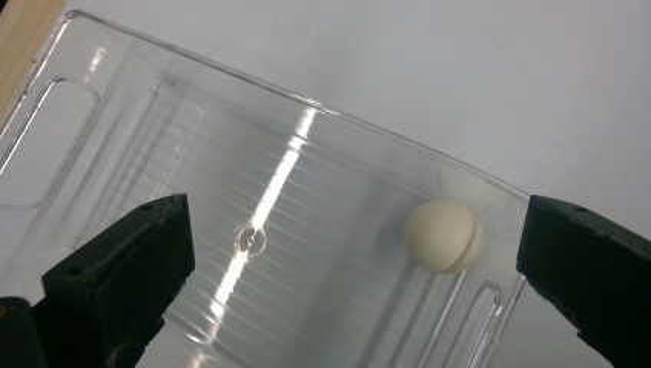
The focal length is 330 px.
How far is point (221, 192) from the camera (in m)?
0.24
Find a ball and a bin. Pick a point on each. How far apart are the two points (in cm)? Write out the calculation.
Ball: pixel (447, 233), depth ≈ 16.8 cm
Bin: pixel (232, 72), depth ≈ 24.6 cm
Difference across the image ≈ 16.9 cm
Depth difference = 24.6 - 16.8 = 7.8 cm
Total distance = sqrt(difference across the image^2 + depth difference^2) = sqrt(16.9^2 + 7.8^2) = 18.6 cm
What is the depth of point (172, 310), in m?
0.23
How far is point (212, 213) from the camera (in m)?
0.23
